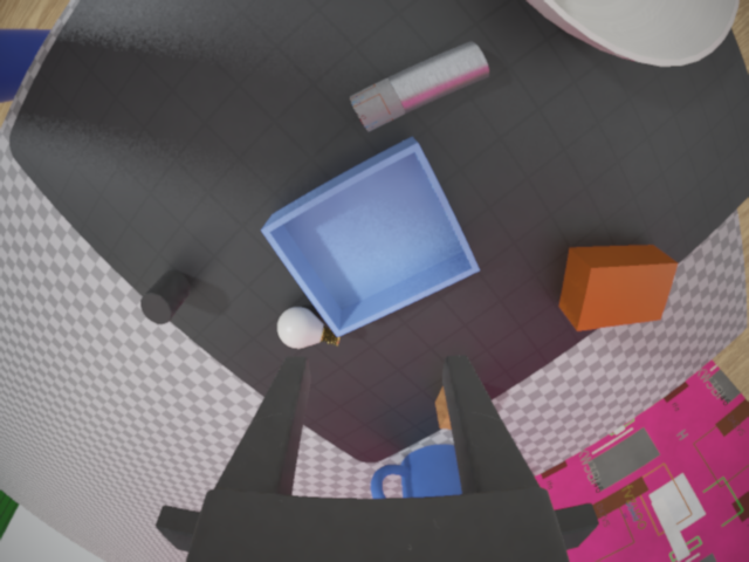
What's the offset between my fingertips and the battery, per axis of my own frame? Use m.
0.022 metres right, 0.075 metres up, 0.111 metres forward

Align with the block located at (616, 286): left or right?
right

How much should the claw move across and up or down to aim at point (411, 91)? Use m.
0.017 metres right, 0.072 metres up

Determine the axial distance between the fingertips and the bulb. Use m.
0.107 metres

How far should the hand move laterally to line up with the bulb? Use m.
0.044 metres left

